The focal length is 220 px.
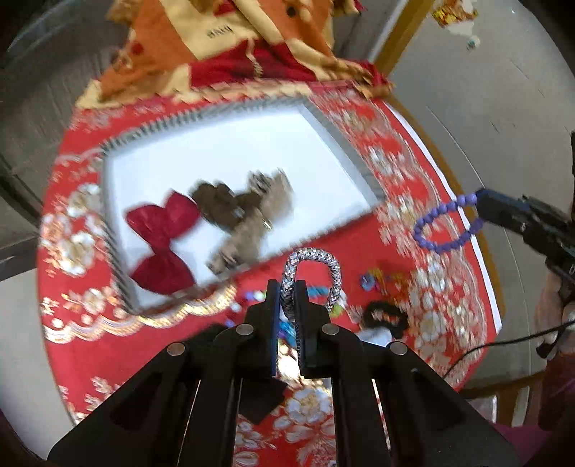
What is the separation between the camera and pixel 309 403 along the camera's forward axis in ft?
0.609

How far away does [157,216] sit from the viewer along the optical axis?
0.648 ft

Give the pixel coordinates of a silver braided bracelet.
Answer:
[316,256]

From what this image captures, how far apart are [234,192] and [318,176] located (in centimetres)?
11.8

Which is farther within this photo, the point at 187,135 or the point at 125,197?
the point at 187,135

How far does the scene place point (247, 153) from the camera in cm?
28.4

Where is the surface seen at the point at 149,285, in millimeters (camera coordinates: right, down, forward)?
(-129, 48, 180)

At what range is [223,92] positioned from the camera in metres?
0.329

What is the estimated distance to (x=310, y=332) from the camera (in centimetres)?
8.2

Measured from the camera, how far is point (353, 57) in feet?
2.006

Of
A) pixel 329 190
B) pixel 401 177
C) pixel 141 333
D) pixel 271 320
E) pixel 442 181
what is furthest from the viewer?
pixel 442 181

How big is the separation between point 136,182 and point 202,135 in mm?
114

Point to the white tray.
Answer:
[252, 143]

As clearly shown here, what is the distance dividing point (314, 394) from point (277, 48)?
1.982 ft

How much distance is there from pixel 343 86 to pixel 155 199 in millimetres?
475

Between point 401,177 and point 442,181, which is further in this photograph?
point 442,181

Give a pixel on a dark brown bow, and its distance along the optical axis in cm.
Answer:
[216,204], 22.4 cm

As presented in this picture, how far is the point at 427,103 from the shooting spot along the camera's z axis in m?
0.580

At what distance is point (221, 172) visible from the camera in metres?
0.262

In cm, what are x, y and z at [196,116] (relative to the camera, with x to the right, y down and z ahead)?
(-12.4, -16.6, 26.0)

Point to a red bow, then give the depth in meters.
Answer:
(162, 244), 0.195 meters
